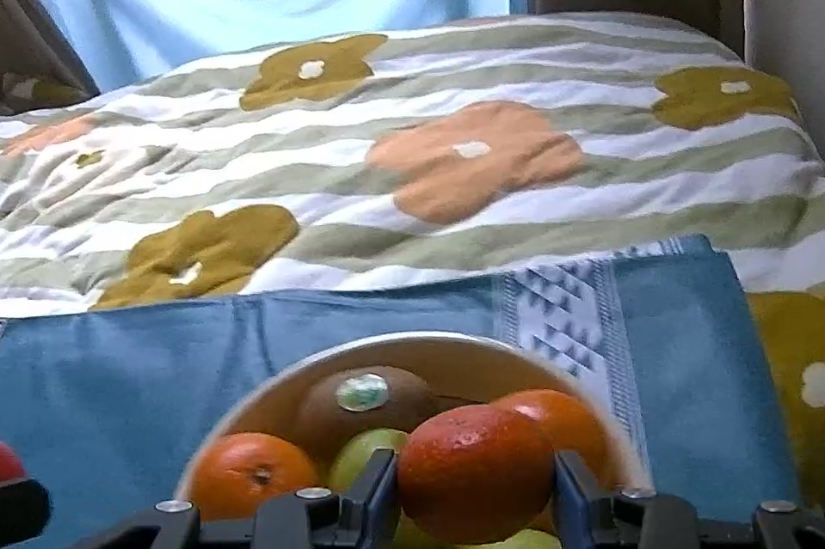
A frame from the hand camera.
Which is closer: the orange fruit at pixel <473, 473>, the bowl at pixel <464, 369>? When the orange fruit at pixel <473, 473> and the bowl at pixel <464, 369> are compared by distance to the camera, the closer is the orange fruit.
